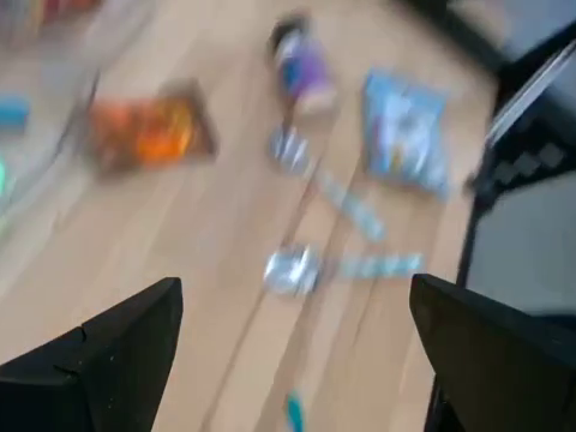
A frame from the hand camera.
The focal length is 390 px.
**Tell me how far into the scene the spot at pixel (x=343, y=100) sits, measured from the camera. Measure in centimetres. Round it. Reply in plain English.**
The depth of the spot at pixel (x=343, y=100) is 50 cm.

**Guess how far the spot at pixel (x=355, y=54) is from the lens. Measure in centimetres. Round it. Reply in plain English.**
Looking through the camera, the spot at pixel (x=355, y=54) is about 54 cm away.

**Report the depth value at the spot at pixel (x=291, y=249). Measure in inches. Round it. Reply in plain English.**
Seen from the camera, the spot at pixel (x=291, y=249) lies at a depth of 16 in.

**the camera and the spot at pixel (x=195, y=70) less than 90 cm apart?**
Yes

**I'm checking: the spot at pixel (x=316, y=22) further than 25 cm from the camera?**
Yes

